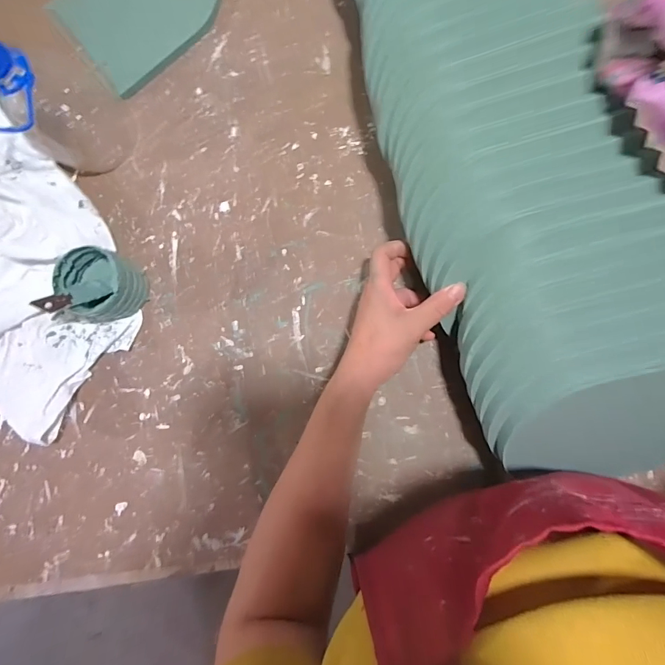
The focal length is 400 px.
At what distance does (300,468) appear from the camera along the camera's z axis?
1.099 feet

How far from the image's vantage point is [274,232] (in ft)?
1.349

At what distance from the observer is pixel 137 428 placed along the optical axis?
1.399 ft

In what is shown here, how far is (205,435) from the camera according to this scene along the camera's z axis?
0.422 m

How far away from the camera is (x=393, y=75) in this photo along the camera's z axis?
31.5 centimetres

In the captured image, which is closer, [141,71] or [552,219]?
[552,219]

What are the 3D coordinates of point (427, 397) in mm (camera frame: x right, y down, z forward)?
(94, 62, 400)

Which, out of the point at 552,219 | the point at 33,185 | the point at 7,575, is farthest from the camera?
the point at 7,575

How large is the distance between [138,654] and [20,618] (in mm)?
485

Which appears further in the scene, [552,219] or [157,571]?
[157,571]

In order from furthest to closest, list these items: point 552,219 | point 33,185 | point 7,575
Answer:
point 7,575 → point 33,185 → point 552,219

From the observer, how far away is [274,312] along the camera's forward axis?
16.20 inches

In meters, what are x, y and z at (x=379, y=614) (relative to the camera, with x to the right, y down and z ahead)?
(0.025, 0.151, 0.228)

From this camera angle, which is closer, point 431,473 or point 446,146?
point 446,146

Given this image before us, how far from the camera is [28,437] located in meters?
0.395

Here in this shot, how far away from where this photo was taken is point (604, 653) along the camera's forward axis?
0.581 feet

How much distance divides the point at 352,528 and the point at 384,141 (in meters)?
0.369

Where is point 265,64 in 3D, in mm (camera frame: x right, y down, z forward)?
(-74, -295, 409)

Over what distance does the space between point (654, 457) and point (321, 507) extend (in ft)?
1.031

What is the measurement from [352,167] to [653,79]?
245 mm

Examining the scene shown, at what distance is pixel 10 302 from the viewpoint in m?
0.421

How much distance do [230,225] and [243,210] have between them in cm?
2.1

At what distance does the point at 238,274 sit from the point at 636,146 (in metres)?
0.356
